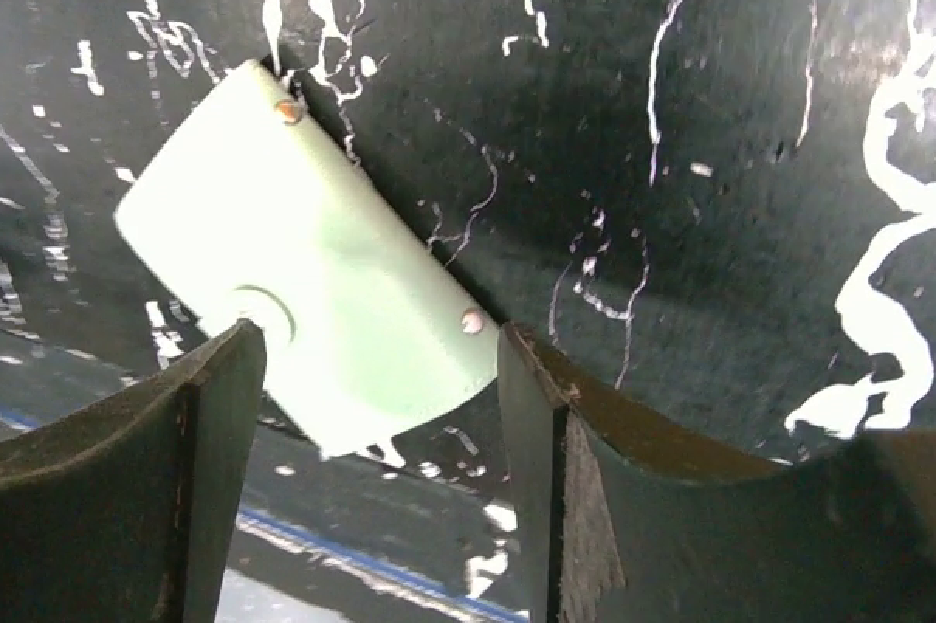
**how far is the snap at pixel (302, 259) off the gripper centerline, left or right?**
That's 2.1 cm to the left.

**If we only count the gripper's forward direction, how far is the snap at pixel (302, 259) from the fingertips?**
The snap at pixel (302, 259): 3.5 cm.

